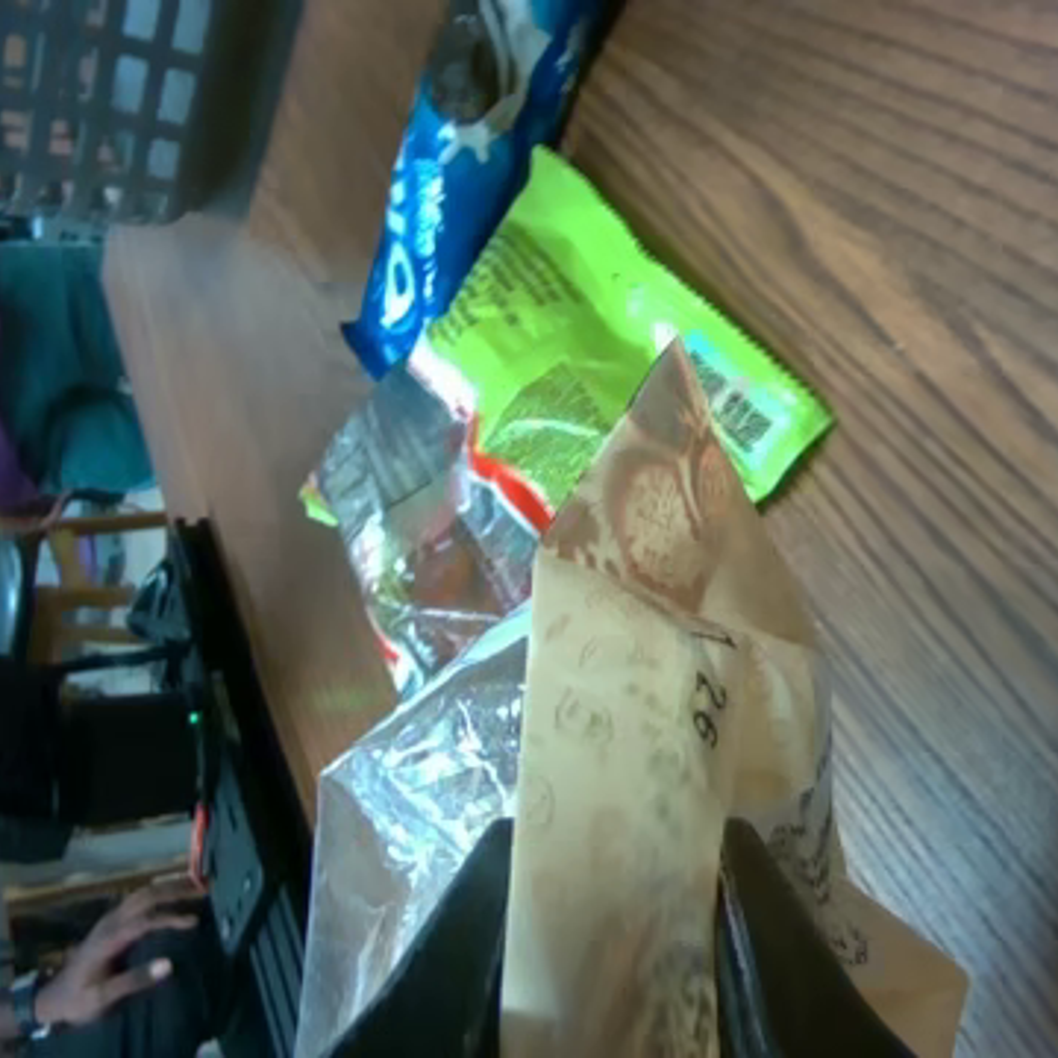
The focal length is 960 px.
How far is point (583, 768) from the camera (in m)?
0.078
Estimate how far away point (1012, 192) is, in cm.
19.5
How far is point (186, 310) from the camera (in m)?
0.649
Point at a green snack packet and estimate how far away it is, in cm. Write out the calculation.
Pixel: (571, 310)
Endpoints: (509, 474), (687, 286)
Size in the image = √((687 − 509)² + (474 − 286)²) = 259 px
Actual size ≈ 7.1 cm
Depth = focal length × actual size / size in the image = 960 × 7.1 / 259 = 26.3 cm
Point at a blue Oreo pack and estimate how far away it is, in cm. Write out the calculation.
Pixel: (427, 263)
Endpoints: (400, 155), (512, 197)
Size in the image = √((512 − 400)² + (197 − 155)²) = 120 px
Actual size ≈ 4.0 cm
Depth = focal length × actual size / size in the image = 960 × 4.0 / 120 = 32.0 cm
